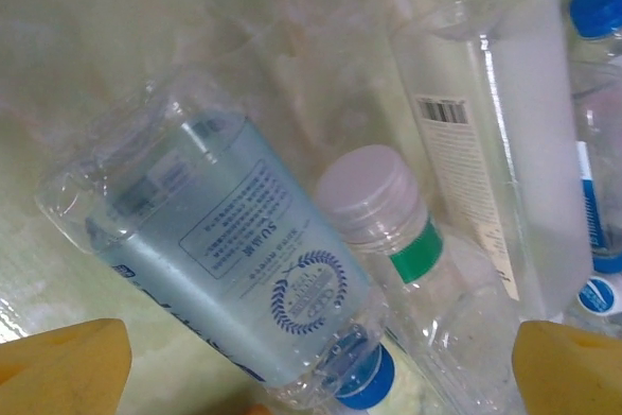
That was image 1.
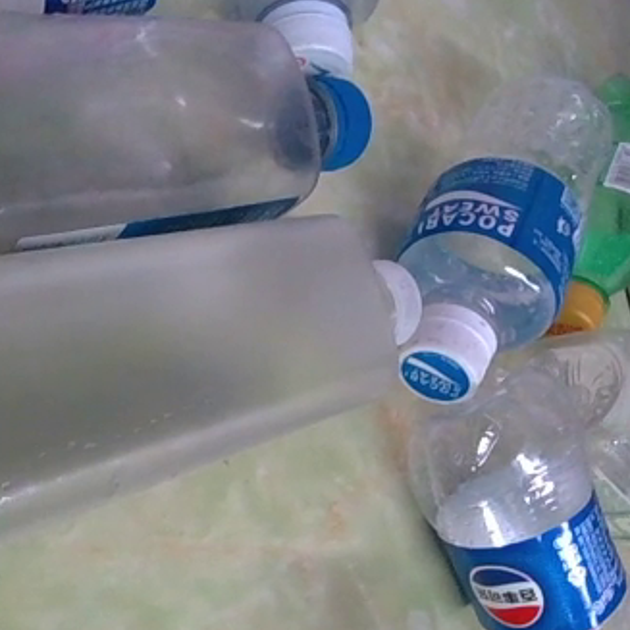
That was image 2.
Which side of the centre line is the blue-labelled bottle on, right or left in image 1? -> left
